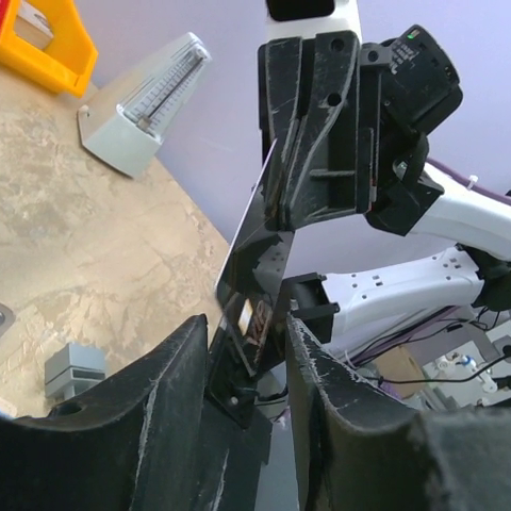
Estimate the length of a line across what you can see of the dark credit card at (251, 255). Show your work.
Physical span ≈ 2.6 cm
Endpoints: (230, 249), (286, 265)
Span in pixels = √((286 - 230)² + (265 - 249)²) = 58 px
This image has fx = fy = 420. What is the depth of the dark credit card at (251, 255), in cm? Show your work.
Depth = focal length × physical span / span in pixels = 420 × 2.6 / 58 = 18.8 cm
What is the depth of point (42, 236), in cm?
39.8
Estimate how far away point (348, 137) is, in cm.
23.6
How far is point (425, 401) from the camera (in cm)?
134.0
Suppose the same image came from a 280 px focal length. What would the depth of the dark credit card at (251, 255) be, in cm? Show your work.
Depth = focal length × physical span / span in pixels = 280 × 2.6 / 58 = 12.6 cm
